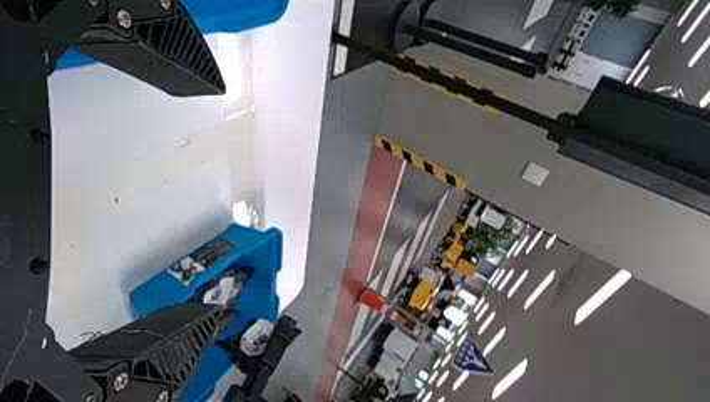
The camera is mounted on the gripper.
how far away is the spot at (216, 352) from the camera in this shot 65.7 cm
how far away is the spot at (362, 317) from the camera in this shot 613.3 cm
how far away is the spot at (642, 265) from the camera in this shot 216.5 cm
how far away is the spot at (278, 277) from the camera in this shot 81.9 cm
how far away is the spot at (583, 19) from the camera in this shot 1042.9 cm
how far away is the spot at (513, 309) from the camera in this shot 717.3 cm
